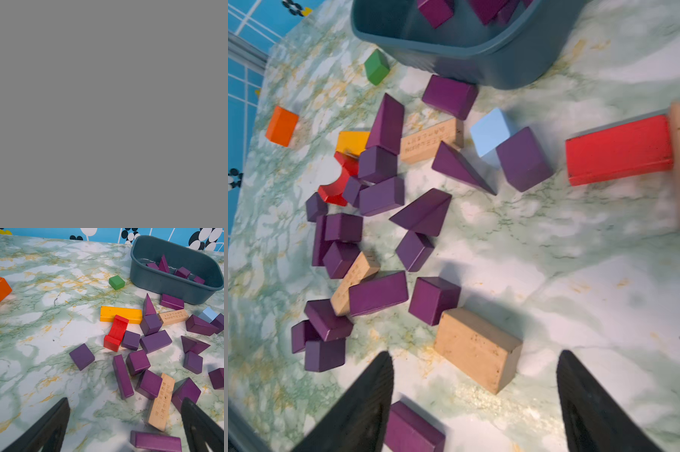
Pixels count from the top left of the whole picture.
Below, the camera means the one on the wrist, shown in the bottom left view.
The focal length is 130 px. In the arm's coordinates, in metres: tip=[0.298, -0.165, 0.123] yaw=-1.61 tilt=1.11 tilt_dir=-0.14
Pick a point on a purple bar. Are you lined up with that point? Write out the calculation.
Purple bar: at (156, 441)
Spot straight below the gripper: (108, 417)
Gap right in the image ≈ 0.059 m
Gap up in the image ≈ -0.026 m
Image right, in the arm's axes = (cos(yaw), sin(yaw)) = (cos(-1.61), sin(-1.61)) = (-0.039, -0.999)
Image up, in the arm's axes = (-sin(yaw), cos(yaw)) = (0.999, -0.039)
Move = gap right × image right + gap up × image up = 0.059 × (-0.039, -0.999) + (-0.026) × (0.999, -0.039) = (-0.028, -0.058) m
Target = tip + move = (0.298, -0.165) + (-0.028, -0.058) = (0.270, -0.223) m
Distance to move = √((-0.028)² + (-0.058)²) = 0.064 m
Lined up (within 0.02 m)? 0.064 ≥ 0.02, so no
